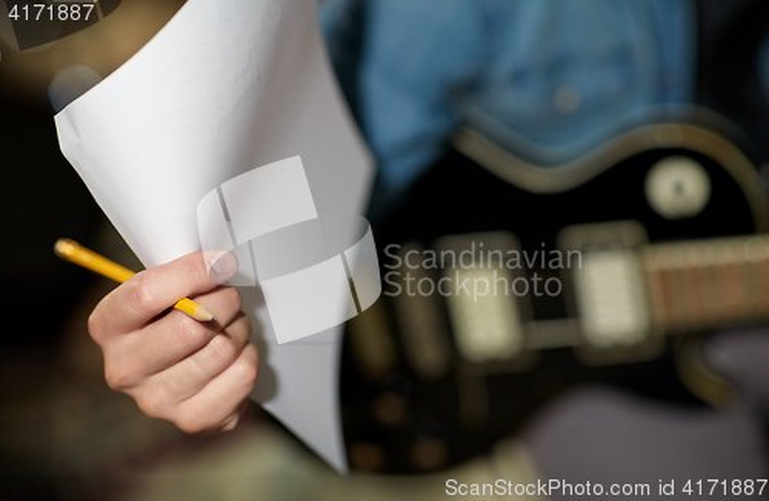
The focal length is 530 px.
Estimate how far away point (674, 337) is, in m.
0.339
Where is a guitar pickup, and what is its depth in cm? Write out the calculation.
Position in the image: (609, 294)
Edge pixels: (599, 225), (620, 361)
Span in pixels = √((620 − 599)² + (361 − 225)²) = 138 px
Actual span ≈ 8.8 cm
Depth = focal length × actual span / span in pixels = 530 × 8.8 / 138 = 33.8 cm
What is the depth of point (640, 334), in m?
0.339
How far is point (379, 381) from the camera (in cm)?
34.5
